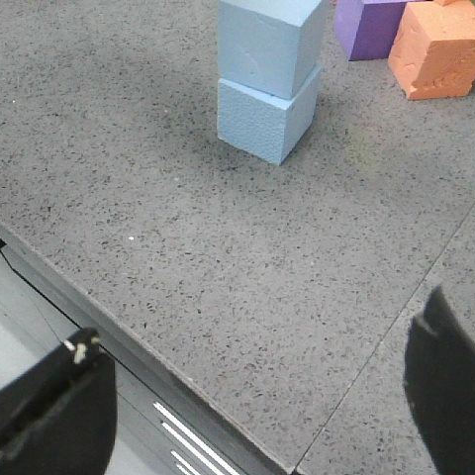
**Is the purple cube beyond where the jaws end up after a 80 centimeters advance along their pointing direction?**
No.

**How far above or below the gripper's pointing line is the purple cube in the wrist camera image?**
Around 9 centimeters up, I think.

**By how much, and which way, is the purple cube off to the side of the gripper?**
About 11 centimeters right, I think.

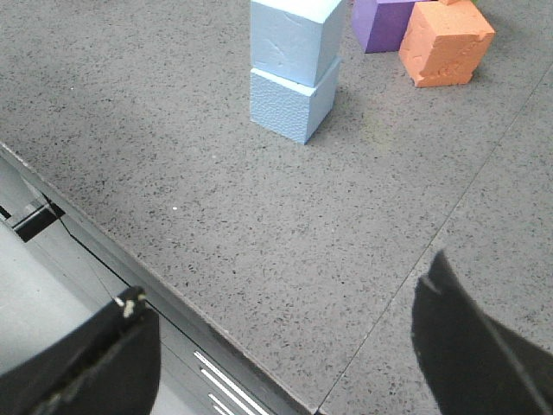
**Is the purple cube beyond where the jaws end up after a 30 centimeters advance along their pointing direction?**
Yes.

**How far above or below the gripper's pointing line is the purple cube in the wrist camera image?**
Around 9 centimeters up, I think.

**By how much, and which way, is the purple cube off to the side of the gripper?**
About 10 centimeters right, I think.

